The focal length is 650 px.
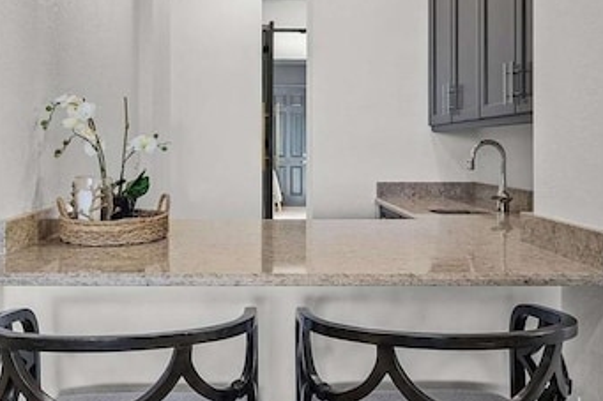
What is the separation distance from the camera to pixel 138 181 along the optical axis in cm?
198

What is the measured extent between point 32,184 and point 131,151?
33 cm

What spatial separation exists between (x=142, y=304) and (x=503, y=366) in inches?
39.3

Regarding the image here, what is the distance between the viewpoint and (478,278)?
1.44 meters

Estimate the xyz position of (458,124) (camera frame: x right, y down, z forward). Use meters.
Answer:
(0.78, -0.39, 3.30)

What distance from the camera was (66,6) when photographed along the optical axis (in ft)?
7.32

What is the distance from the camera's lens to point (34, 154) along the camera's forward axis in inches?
77.2

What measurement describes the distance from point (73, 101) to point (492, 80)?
1.79m

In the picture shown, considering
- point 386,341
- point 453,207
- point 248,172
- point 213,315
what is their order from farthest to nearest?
point 248,172
point 453,207
point 213,315
point 386,341

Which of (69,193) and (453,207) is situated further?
(453,207)

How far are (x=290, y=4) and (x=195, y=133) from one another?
9.59 ft

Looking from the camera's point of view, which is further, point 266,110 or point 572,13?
point 266,110

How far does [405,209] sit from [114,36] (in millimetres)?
1669

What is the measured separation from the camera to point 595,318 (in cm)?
156

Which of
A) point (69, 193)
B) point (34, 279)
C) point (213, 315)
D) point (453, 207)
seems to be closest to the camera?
point (34, 279)

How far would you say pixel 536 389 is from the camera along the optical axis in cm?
115

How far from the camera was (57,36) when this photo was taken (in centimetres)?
213

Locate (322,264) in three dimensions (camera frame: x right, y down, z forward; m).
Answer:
(0.05, 0.14, 1.53)

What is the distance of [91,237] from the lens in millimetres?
1765

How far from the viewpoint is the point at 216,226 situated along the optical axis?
7.10 ft

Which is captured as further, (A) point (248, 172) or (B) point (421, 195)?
(A) point (248, 172)

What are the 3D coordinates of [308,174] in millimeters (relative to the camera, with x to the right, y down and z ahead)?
(37, -168, 4029)

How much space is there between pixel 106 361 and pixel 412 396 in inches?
38.6
